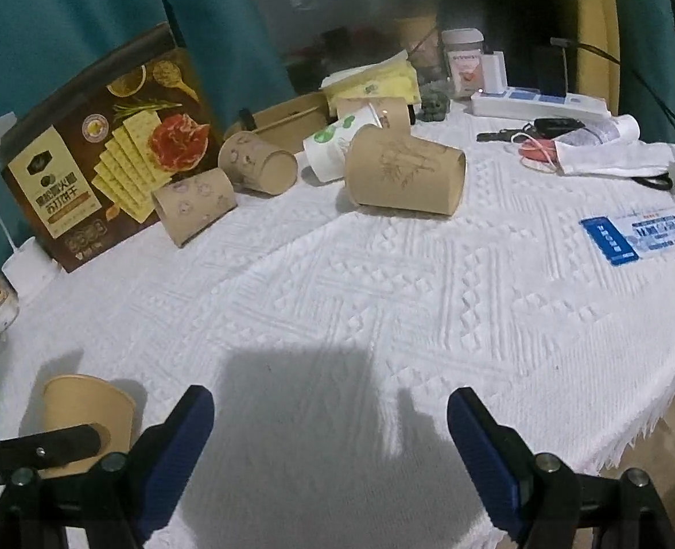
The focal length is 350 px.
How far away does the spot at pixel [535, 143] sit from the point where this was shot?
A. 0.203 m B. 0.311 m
B
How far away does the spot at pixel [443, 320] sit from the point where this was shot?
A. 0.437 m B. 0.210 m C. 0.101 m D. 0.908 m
B
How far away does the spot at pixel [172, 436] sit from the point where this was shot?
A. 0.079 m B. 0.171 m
A
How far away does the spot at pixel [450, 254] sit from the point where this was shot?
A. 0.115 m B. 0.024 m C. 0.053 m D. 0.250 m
D
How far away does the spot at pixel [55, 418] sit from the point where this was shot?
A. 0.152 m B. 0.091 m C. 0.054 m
A
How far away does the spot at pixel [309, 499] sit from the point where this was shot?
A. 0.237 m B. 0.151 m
B
